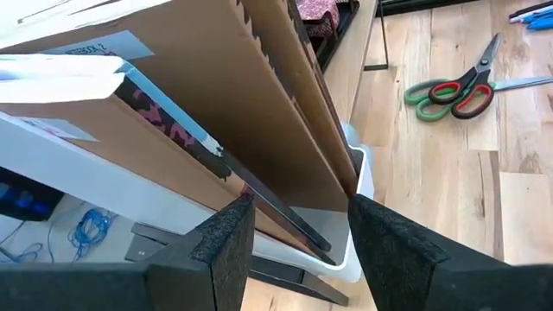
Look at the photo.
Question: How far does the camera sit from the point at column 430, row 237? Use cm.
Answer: 7

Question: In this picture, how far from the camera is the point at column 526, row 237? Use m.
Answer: 0.31

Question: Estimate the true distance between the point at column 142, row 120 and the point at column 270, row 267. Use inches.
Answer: 7

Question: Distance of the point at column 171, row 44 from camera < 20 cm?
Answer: yes

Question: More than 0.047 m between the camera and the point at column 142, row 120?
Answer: yes

